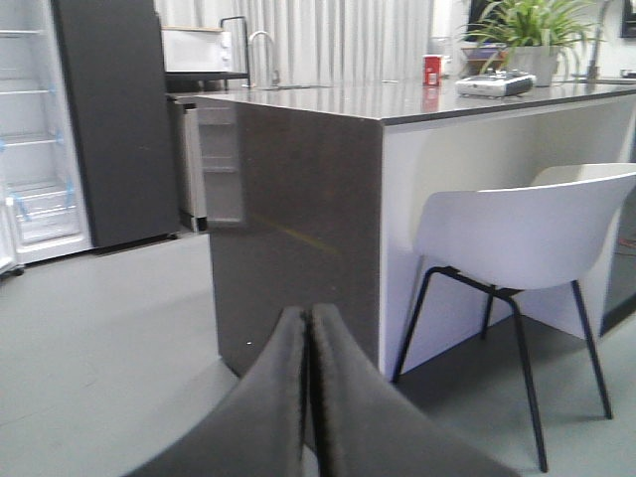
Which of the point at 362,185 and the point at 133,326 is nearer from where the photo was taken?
the point at 362,185

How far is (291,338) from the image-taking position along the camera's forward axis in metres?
0.097

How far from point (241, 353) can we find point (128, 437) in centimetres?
40.2

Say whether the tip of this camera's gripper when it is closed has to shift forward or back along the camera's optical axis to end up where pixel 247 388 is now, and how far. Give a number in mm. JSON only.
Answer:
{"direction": "back", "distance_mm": 40}

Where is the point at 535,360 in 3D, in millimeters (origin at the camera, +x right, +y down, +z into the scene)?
(804, 506, 1741)

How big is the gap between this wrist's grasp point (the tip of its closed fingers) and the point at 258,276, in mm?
1301

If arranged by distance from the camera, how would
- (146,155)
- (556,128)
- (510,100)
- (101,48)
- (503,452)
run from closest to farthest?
(510,100) → (503,452) → (556,128) → (101,48) → (146,155)

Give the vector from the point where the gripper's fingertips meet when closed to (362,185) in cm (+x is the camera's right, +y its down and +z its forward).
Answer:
(11.2, -9.3, 87.2)

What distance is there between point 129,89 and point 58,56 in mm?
361

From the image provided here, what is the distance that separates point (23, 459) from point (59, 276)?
50.32 inches

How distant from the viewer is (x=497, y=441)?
1.378m

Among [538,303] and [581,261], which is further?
[538,303]

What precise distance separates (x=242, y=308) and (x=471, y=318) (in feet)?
2.840

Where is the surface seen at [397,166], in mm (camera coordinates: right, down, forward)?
(234, -130, 1268)

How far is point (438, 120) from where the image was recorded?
959 millimetres

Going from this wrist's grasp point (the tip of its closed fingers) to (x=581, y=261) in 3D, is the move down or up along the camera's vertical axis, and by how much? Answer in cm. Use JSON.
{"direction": "down", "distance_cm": 8.4}

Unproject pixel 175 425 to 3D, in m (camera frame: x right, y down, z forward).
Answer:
(-0.384, 0.614, 1.450)

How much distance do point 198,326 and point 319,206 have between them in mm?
1099

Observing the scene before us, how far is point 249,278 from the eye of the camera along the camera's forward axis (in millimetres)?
1456

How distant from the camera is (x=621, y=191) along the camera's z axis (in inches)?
44.61

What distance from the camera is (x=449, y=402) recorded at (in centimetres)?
153.4

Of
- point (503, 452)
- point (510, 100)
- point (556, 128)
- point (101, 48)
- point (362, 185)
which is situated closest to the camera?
point (362, 185)

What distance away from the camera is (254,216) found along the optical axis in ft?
4.428

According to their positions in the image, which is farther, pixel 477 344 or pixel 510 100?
pixel 477 344

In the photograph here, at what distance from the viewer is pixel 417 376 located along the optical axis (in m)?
1.660

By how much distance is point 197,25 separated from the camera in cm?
348.7

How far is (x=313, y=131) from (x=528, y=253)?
61.4 cm
